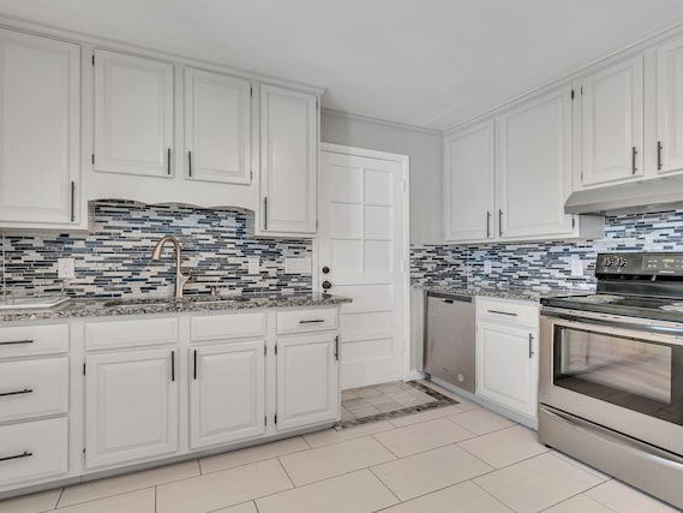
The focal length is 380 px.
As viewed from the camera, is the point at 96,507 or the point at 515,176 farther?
the point at 515,176

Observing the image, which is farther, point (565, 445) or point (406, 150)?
point (406, 150)

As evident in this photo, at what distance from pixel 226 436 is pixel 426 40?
2.55 meters

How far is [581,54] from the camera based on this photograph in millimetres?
2316

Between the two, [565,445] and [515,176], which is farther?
[515,176]

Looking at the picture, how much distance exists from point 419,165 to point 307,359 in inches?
86.6

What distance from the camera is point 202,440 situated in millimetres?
2083

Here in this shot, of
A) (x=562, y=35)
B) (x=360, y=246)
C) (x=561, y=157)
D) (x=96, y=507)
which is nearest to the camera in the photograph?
(x=96, y=507)

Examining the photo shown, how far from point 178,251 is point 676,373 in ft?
8.98

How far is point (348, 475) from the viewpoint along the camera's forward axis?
6.54 ft

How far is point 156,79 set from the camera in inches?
89.1

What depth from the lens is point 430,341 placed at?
344 cm

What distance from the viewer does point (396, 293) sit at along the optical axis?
3.50 meters

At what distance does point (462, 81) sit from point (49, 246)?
2915mm

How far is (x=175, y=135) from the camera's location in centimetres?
231

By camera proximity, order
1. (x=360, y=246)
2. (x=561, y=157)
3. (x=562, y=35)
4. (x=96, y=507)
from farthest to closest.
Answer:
(x=360, y=246)
(x=561, y=157)
(x=562, y=35)
(x=96, y=507)

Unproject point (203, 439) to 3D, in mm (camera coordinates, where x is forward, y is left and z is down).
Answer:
(2085, 771, 1018)

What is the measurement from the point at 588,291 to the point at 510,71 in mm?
1626

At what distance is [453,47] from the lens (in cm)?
224

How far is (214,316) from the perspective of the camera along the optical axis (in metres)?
2.12

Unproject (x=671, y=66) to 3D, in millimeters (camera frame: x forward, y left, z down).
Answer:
(2081, -1812, -1042)

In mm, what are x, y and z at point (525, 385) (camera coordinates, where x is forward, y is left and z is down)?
(2536, -1234, 863)

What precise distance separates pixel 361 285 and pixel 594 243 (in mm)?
1791
